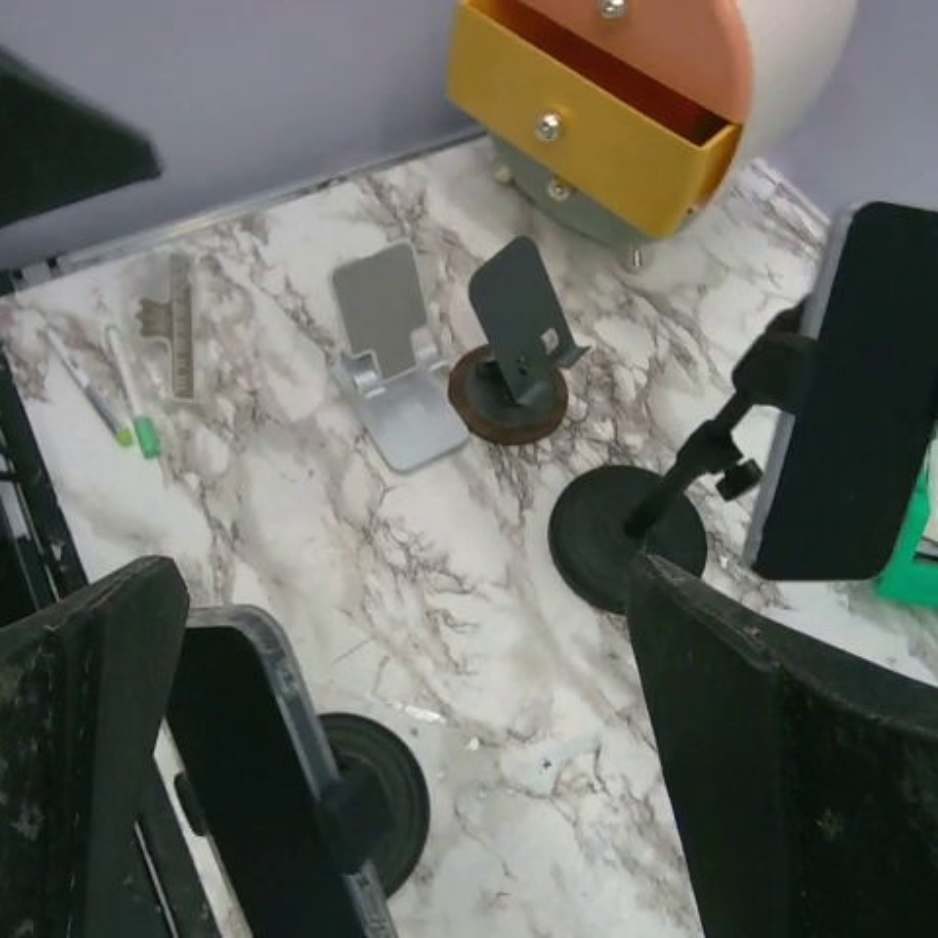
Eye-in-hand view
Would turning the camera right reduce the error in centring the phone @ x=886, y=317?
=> yes
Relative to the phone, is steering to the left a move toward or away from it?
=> away from
